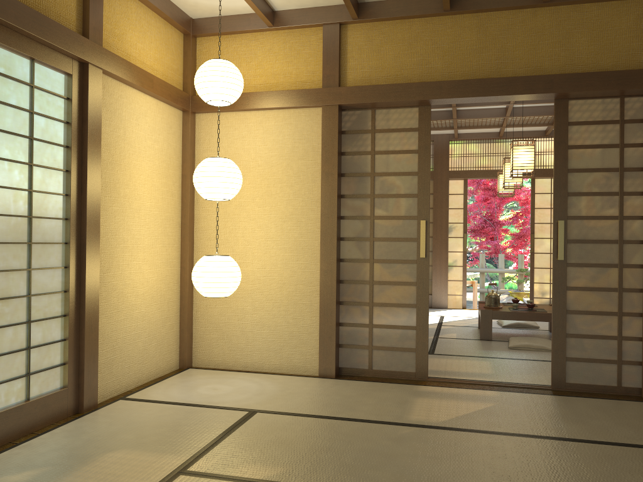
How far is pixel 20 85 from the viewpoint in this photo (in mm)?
3096

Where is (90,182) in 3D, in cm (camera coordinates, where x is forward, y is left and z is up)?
(357, 148, 38)

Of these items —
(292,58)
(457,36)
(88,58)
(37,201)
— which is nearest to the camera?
(37,201)

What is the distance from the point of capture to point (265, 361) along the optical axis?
4.73m

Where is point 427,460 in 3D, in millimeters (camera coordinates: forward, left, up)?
(2810, -537, -1108)

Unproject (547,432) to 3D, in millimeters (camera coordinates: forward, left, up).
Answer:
(3249, -1317, -1119)

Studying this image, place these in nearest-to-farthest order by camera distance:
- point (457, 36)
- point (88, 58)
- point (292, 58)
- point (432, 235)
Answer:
point (88, 58), point (457, 36), point (292, 58), point (432, 235)

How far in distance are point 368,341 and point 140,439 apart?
6.95 ft

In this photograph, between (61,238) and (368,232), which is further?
(368,232)

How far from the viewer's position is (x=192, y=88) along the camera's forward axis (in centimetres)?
484

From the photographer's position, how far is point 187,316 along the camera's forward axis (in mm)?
4804

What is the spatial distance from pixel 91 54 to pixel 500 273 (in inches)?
397

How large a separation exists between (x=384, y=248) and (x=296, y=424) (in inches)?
69.9

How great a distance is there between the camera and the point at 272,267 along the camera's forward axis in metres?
4.72

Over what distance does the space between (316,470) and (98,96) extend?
268 cm

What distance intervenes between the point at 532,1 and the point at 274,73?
2092mm

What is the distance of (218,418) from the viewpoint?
343cm

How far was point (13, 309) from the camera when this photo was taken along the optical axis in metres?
3.07

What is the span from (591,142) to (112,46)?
3.57 m

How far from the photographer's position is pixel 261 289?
474 centimetres

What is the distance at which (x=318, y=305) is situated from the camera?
462 cm

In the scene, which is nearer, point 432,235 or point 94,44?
point 94,44

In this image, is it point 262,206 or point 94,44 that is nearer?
point 94,44
